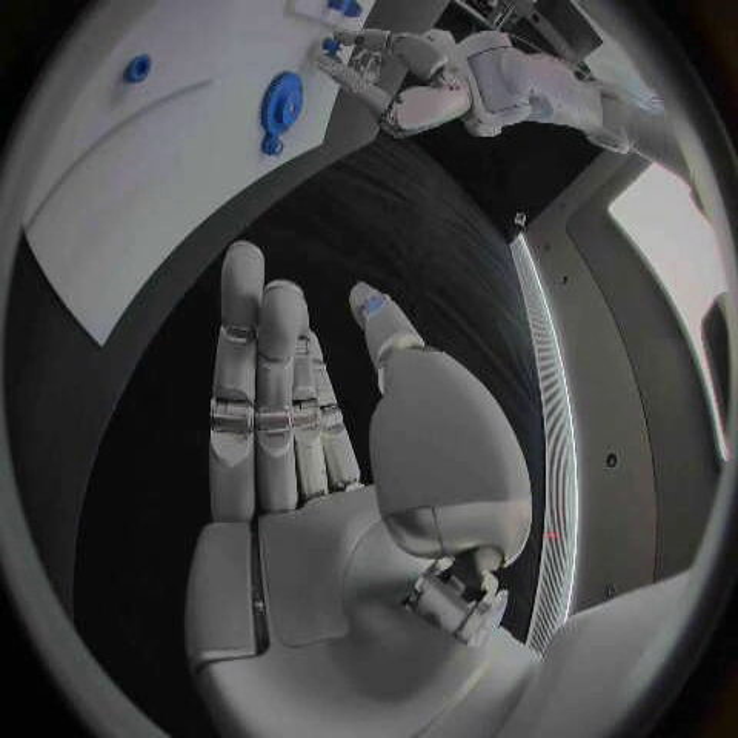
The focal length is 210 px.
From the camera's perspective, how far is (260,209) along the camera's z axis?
0.887 feet

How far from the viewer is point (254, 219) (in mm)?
267

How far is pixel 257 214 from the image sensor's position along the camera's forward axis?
10.56 inches

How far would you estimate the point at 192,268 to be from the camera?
18.8 centimetres
